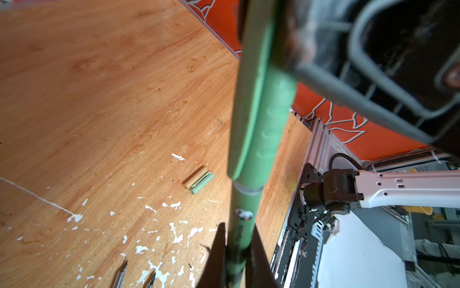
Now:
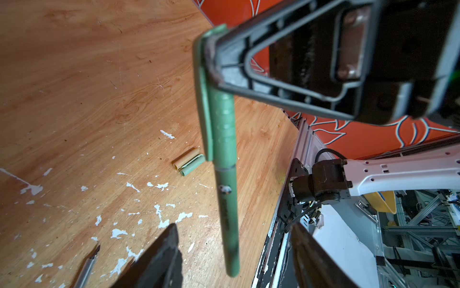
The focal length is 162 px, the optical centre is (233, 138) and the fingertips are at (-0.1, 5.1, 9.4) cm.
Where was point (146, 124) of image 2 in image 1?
[159, 150]
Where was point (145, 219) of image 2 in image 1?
[162, 236]
